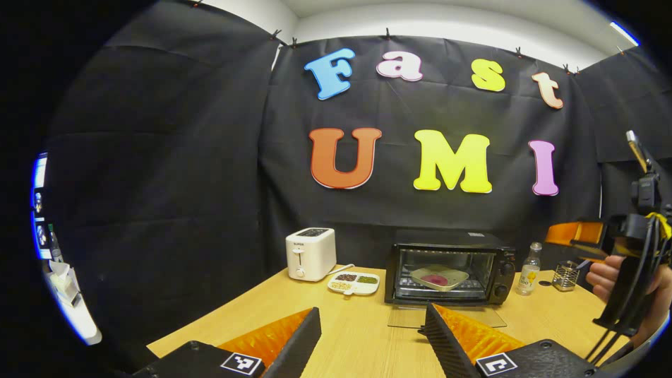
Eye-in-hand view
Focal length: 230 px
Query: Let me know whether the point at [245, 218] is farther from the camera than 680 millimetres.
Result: Yep
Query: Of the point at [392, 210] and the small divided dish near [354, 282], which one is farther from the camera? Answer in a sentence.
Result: Of the small divided dish near [354, 282] and the point at [392, 210], the camera is farther from the point at [392, 210].
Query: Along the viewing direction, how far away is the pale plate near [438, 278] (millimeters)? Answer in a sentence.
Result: From the viewpoint of this photo, the pale plate near [438, 278] is 513 millimetres away.
